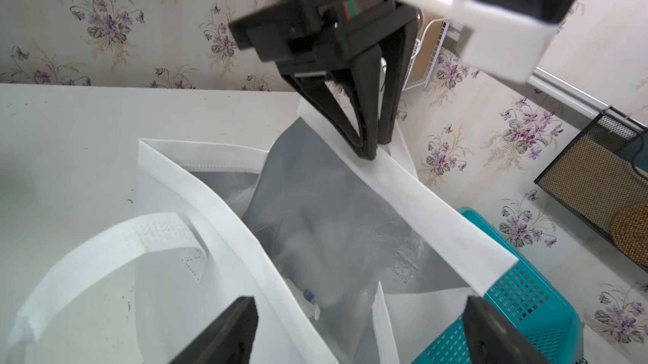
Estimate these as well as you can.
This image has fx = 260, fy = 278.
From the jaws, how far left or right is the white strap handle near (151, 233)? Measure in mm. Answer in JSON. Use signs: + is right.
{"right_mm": -105}

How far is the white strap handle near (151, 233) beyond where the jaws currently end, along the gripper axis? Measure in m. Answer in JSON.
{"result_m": 0.038}

